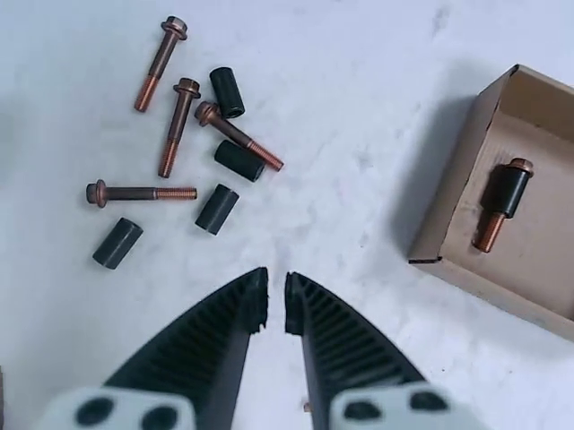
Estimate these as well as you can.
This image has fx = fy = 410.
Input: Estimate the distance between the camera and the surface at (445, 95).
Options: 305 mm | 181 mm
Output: 305 mm
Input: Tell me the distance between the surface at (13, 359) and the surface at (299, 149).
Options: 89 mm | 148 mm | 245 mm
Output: 245 mm
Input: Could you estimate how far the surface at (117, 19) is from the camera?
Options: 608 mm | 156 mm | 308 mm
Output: 308 mm
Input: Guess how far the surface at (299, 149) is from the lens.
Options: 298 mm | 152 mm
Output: 298 mm
